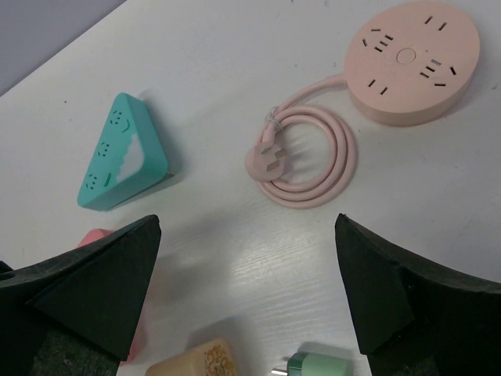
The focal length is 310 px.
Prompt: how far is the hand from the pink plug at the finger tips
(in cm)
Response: 14.1

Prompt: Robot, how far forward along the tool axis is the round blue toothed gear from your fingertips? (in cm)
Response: no round blue toothed gear in view

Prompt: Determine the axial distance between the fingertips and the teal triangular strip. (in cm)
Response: 16.9

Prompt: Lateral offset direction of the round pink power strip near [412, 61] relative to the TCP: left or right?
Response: right

